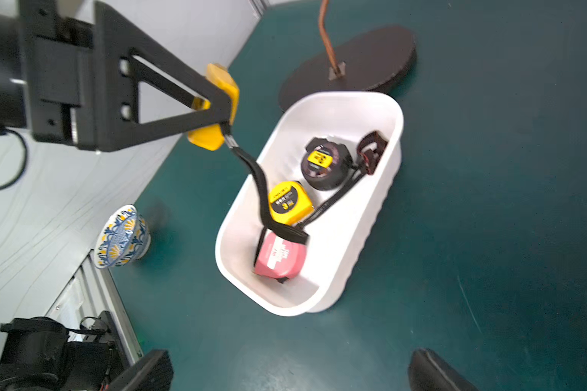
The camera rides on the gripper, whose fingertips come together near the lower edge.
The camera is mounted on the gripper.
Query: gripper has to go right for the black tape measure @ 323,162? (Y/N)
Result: Y.
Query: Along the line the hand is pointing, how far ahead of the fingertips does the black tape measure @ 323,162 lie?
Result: 0.248 m.
